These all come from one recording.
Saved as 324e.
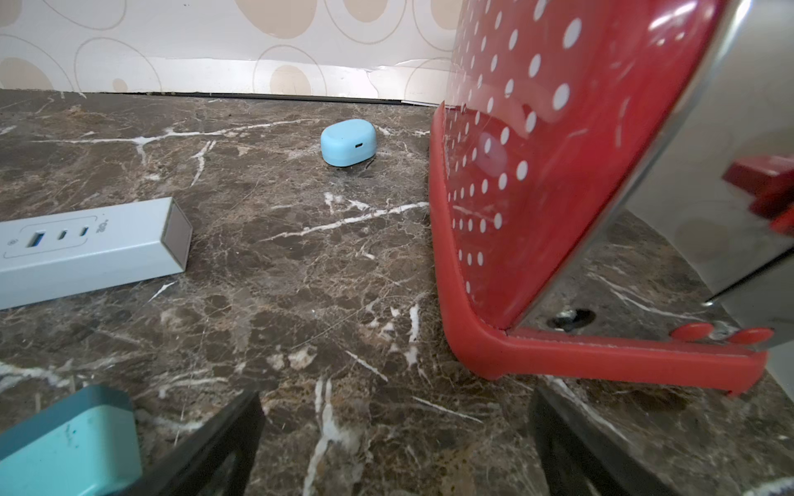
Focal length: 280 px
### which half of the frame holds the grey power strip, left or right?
left

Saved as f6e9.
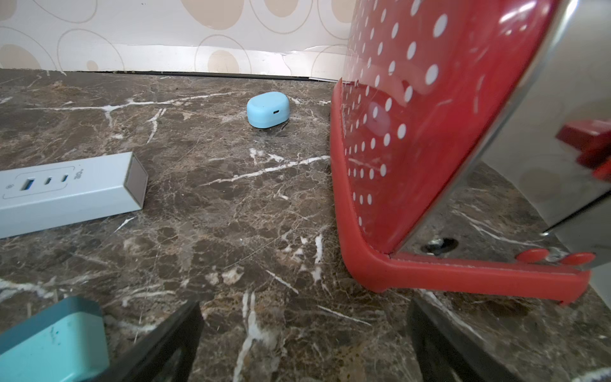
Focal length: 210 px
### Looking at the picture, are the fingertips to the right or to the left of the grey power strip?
right

